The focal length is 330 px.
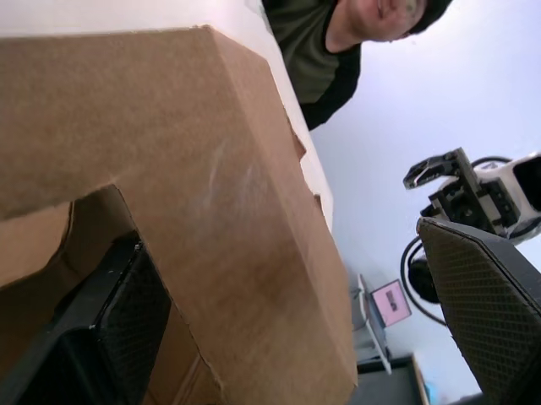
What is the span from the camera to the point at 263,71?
0.390ft

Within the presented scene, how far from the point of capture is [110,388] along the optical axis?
0.061 m

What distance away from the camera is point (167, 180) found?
63mm

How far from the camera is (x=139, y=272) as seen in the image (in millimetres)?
73

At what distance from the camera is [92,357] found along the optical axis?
5.8 centimetres

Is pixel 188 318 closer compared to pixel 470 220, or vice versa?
pixel 188 318

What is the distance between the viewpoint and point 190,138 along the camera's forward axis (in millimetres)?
67

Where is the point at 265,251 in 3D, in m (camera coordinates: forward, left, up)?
(0.075, 0.001, -0.011)

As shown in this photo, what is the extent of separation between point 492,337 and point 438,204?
23.4 centimetres

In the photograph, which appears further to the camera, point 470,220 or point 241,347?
point 470,220

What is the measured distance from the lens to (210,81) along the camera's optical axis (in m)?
0.071

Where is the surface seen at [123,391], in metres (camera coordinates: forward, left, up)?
(0.063, 0.028, -0.036)

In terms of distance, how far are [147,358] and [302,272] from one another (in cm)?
4.1

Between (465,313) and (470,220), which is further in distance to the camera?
(470,220)

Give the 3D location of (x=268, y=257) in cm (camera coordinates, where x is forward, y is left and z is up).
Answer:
(7.6, 0.1, -1.3)

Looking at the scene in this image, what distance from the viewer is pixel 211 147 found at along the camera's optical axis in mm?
70

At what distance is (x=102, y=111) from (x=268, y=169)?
0.036 meters

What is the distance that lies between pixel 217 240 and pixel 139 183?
0.74 inches

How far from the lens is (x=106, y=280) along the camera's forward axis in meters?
0.067
